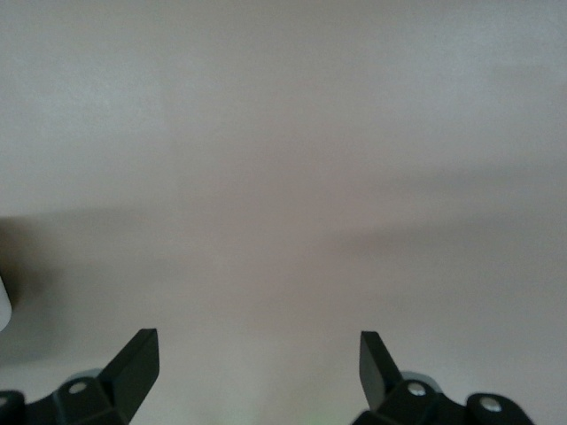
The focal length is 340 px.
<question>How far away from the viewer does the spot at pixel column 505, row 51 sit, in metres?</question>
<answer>Around 0.468 m.</answer>
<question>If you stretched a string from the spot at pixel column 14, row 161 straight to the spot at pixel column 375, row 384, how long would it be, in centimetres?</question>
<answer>Roughly 59.2 cm in a straight line.</answer>
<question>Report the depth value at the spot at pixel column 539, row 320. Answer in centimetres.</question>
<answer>The spot at pixel column 539, row 320 sits about 58.1 cm away.</answer>
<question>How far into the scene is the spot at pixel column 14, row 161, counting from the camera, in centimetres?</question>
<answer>The camera is 50.2 cm from the spot at pixel column 14, row 161.</answer>
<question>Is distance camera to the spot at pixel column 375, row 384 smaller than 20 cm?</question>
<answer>Yes.</answer>
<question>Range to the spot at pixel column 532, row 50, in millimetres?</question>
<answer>I'd say 467 mm.</answer>
